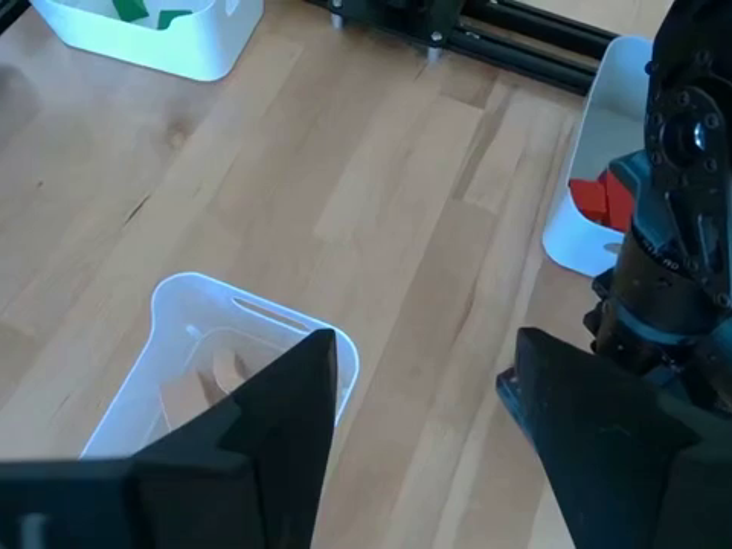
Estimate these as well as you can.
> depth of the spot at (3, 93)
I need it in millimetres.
roughly 475 mm
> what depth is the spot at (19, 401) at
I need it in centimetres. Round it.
roughly 37 cm
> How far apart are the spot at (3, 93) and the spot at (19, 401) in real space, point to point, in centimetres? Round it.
roughly 30 cm
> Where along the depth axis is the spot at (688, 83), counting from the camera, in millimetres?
roughly 162 mm
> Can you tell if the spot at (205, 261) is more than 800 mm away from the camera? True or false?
false
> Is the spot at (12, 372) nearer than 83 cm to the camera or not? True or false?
true
